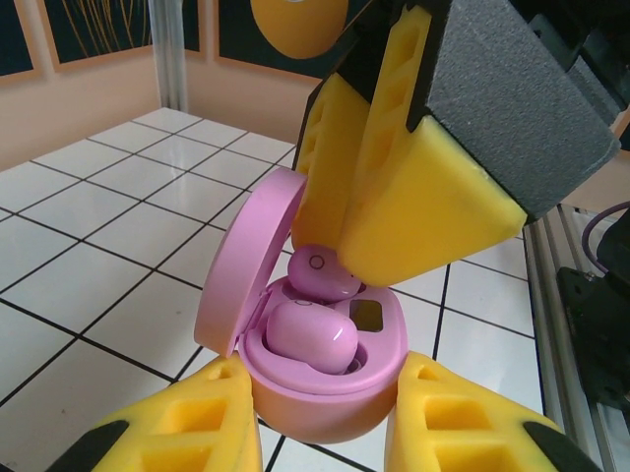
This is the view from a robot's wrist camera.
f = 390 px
What's the z-distance of the purple case at (325,388) from the camera (cm)?
7.5cm.
The surface at (224,30) further away than the purple earbud at (325,273)? (yes/no)
Yes.
Which object lies further away from the lens, the surface at (471,68) or the surface at (253,159)?
The surface at (253,159).
